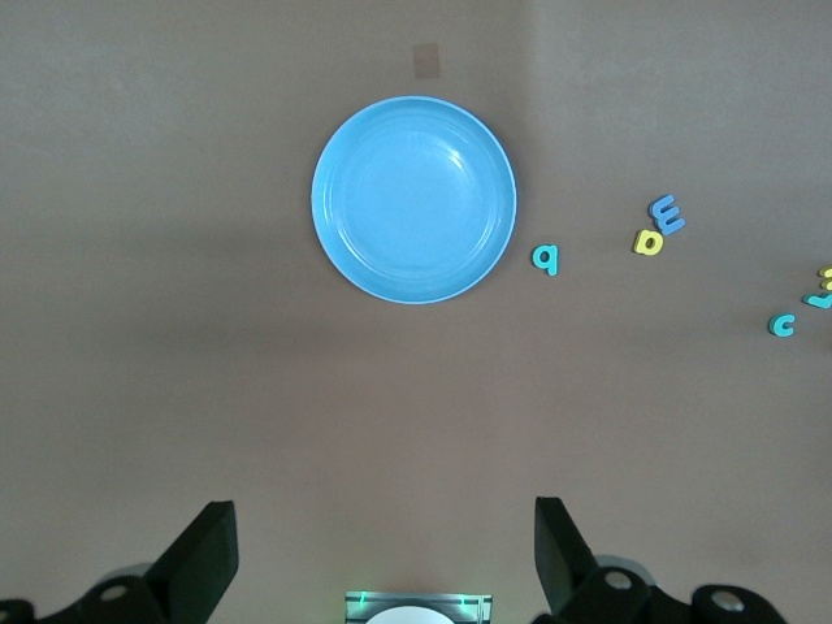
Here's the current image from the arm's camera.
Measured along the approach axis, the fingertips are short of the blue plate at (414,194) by 0.353m.
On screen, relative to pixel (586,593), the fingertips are higher.
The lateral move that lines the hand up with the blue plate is 0.004m right.
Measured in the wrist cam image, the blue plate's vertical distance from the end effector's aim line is 0.155m up.
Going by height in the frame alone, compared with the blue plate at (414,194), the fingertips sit lower.
